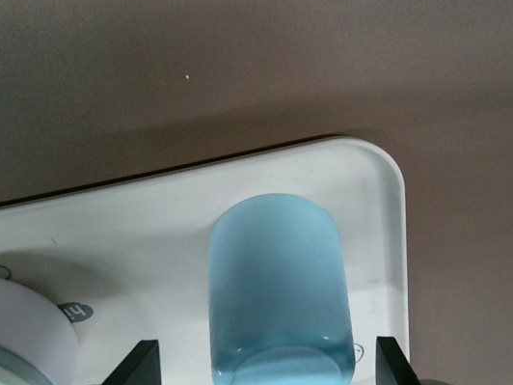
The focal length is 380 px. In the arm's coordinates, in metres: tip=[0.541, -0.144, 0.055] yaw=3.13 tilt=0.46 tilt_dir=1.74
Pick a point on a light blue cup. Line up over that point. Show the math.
Light blue cup: pixel (276, 302)
Spot straight below the gripper: (269, 346)
Gap right in the image ≈ 0.005 m
Gap up in the image ≈ 0.033 m
Image right, in the arm's axes = (cos(yaw), sin(yaw)) = (cos(3.13), sin(3.13)) = (-1.000, 0.012)
Image up, in the arm's axes = (-sin(yaw), cos(yaw)) = (-0.012, -1.000)
Move = gap right × image right + gap up × image up = 0.005 × (-1.000, 0.012) + 0.033 × (-0.012, -1.000) = (-0.005, -0.033) m
New position = tip + move = (0.541, -0.144) + (-0.005, -0.033) = (0.536, -0.177) m
Length of the move = √((-0.005)² + (-0.033)²) = 0.033 m
Lined up already (within 0.02 m)? 0.033 ≥ 0.02, so no
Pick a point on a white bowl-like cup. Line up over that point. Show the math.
White bowl-like cup: pixel (21, 342)
Spot straight below the gripper: (269, 346)
Gap right in the image ≈ -0.117 m
Gap up in the image ≈ -0.006 m
Image right, in the arm's axes = (cos(yaw), sin(yaw)) = (cos(3.13), sin(3.13)) = (-1.000, 0.012)
Image up, in the arm's axes = (-sin(yaw), cos(yaw)) = (-0.012, -1.000)
Move = gap right × image right + gap up × image up = -0.117 × (-1.000, 0.012) + (-0.006) × (-0.012, -1.000) = (0.117, 0.005) m
New position = tip + move = (0.541, -0.144) + (0.117, 0.005) = (0.658, -0.139) m
Length of the move = √(0.117² + 0.005²) = 0.117 m
Lined up already (within 0.02 m)? 0.117 ≥ 0.02, so no
